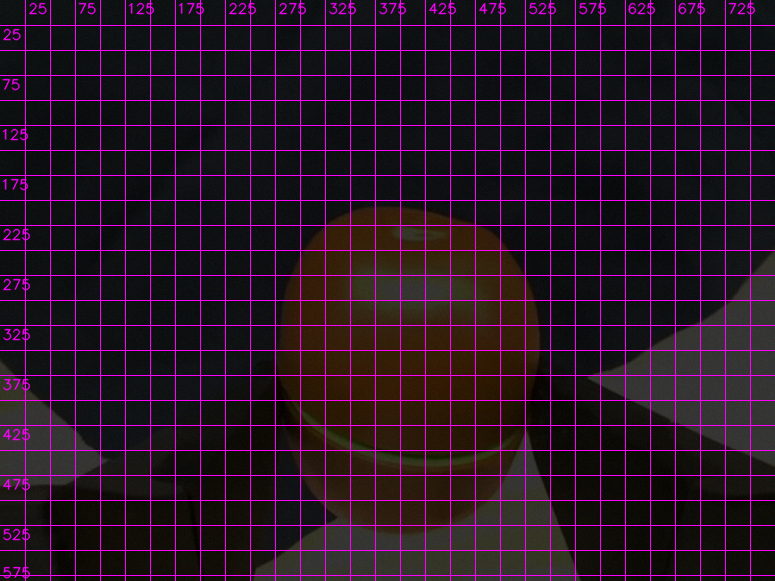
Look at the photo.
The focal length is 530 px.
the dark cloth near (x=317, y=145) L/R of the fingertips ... left
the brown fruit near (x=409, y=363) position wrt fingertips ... left by 0 centimetres / up by 2 centimetres / back by 2 centimetres
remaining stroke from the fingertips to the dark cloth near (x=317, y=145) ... 4 centimetres
